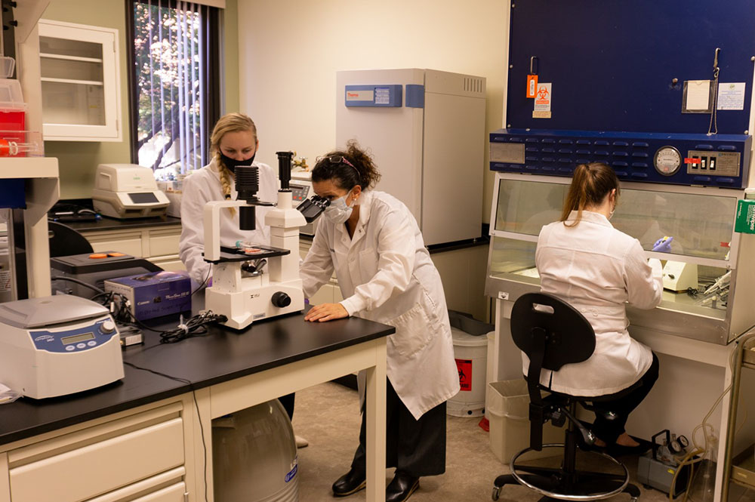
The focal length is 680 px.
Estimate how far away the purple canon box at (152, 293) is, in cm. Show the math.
Opposite edges: (104, 290), (188, 276)
Real size ≈ 26.6 cm
Apparent size = √((188 - 104)² + (290 - 276)²) = 85 px
Depth = focal length × real size / apparent size = 680 × 26.6 / 85 = 212.8 cm
